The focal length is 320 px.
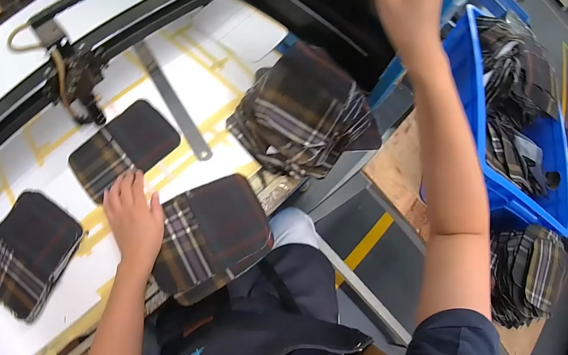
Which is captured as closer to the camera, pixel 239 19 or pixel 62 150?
pixel 62 150

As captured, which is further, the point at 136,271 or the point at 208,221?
the point at 208,221

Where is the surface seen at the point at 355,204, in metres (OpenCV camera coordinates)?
(0.313, 0.120, 1.384)

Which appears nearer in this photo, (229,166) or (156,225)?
(156,225)

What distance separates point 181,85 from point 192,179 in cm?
19.6

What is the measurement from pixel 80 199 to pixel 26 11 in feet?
1.75

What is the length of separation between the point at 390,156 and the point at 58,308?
2.292 feet

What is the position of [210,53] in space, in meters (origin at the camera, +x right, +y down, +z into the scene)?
(-0.147, -0.257, 0.618)

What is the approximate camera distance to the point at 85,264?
435mm

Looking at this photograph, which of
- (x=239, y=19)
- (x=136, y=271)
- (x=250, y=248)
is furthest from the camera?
(x=239, y=19)

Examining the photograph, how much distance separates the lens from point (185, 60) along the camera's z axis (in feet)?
1.97

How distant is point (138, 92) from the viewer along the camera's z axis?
1.808ft

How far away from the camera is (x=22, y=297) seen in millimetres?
354

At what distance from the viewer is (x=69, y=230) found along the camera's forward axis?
42.9cm

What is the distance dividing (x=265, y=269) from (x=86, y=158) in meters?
0.47

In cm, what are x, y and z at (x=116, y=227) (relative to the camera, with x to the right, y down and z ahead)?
(-25.7, 8.0, 44.5)

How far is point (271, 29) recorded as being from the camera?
2.143ft

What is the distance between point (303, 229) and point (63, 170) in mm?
572

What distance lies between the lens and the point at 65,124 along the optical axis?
0.52 metres

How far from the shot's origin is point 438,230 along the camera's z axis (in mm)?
360

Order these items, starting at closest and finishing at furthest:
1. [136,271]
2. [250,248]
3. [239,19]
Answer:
1. [136,271]
2. [250,248]
3. [239,19]

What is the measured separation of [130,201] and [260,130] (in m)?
0.24

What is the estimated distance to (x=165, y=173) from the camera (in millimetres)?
521
